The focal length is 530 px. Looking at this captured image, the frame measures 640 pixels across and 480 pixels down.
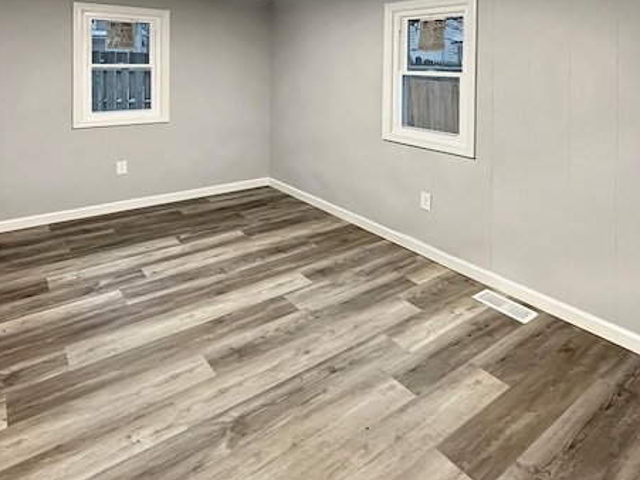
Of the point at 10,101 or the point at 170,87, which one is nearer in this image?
the point at 10,101

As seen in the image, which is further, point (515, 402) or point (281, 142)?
point (281, 142)

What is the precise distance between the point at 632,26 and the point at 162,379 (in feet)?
9.56

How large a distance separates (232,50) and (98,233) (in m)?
2.44

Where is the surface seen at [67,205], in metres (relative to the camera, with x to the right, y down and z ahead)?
(-2.35, -0.32, 4.99)

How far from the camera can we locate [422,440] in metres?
2.10

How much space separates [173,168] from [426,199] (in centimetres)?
282

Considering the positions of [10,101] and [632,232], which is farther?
[10,101]

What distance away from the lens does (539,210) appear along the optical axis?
10.7ft

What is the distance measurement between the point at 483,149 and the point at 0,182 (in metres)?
3.96

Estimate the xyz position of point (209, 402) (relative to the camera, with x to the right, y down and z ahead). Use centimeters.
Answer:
(-50, 74, 236)

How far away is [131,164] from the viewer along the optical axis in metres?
5.30

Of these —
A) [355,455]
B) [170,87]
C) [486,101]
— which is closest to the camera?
[355,455]

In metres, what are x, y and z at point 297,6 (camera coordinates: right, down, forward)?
(-0.23, -2.35, 5.45)

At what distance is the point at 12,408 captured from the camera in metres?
2.31

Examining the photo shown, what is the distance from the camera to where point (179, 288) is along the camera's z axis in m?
3.59

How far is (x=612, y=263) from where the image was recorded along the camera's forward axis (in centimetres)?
288

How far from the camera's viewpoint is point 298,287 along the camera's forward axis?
3622mm

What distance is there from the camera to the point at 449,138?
3.93 m

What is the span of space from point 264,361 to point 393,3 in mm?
3035

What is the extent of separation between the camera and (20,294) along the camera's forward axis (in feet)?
11.4

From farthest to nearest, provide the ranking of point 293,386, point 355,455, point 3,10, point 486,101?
point 3,10 → point 486,101 → point 293,386 → point 355,455

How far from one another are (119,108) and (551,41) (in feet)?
12.9
